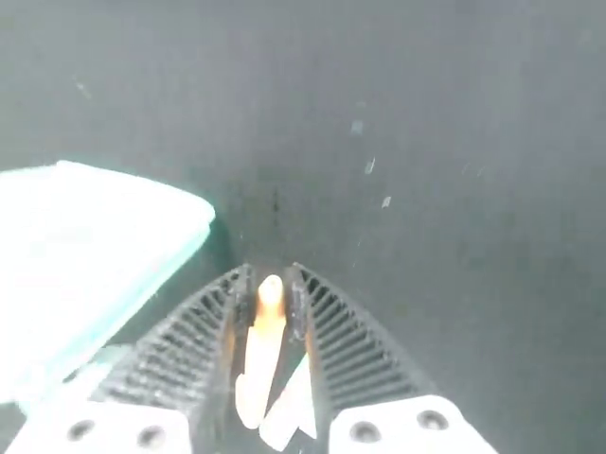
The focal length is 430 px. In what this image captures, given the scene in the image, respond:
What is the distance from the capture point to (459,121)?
346 millimetres

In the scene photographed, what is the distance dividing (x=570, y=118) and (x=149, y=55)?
352mm

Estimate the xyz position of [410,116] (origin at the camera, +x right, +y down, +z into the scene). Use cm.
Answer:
(9.2, -8.6, 35.2)

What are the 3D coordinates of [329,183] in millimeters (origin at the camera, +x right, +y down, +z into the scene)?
(26, -31, 346)

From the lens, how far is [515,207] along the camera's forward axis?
1.083ft

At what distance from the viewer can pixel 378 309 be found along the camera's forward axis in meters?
0.32

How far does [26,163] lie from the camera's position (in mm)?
359

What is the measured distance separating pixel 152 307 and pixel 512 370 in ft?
0.88

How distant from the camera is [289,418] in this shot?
0.30 meters

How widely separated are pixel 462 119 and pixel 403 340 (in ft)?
0.59

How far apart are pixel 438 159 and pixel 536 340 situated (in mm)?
151

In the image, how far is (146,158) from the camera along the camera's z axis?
356mm

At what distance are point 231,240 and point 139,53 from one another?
191 millimetres

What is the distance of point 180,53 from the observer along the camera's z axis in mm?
380

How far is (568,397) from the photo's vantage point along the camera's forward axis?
0.30 m

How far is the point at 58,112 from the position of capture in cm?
37.2

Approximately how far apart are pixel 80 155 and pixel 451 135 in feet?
0.99

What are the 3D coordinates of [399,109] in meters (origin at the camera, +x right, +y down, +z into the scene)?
(0.083, -0.093, 0.354)
